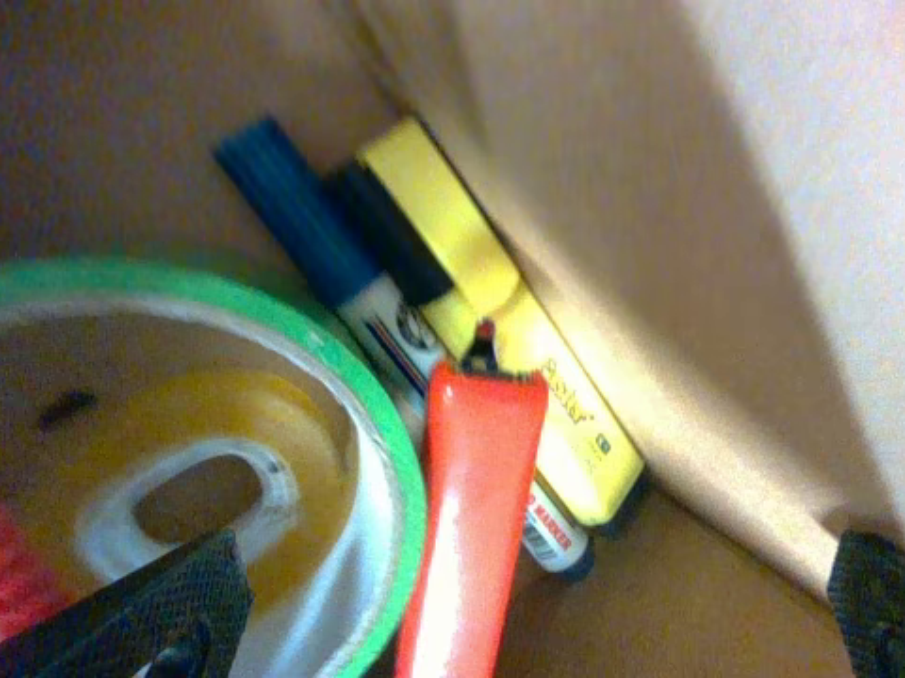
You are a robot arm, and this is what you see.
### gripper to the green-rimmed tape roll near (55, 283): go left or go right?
Looks like left.

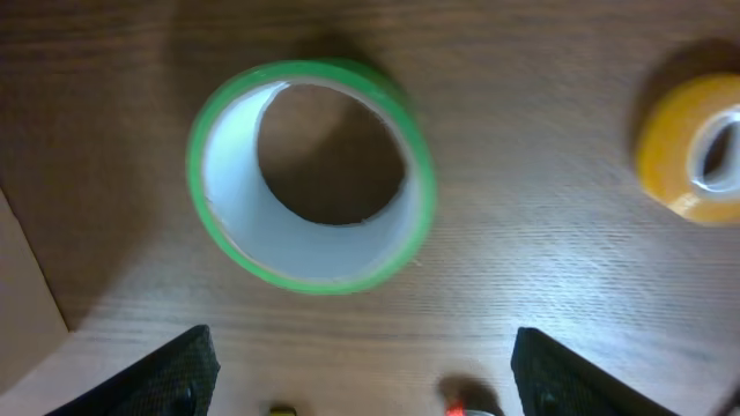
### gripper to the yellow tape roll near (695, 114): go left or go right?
Looks like right.

